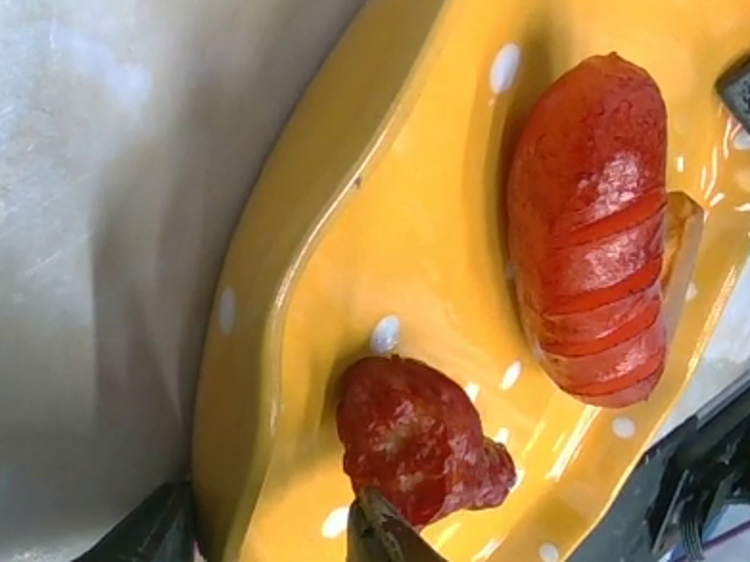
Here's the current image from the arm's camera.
### If this photo were placed immediately to the right of another photo, would the red sausage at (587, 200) be closer to the join than to this photo's outer edge?
(A) yes
(B) no
(B)

### Panning which way, right or left, would carry the red sausage out of view before it ever reaches the centre?
(A) right
(B) left
(B)

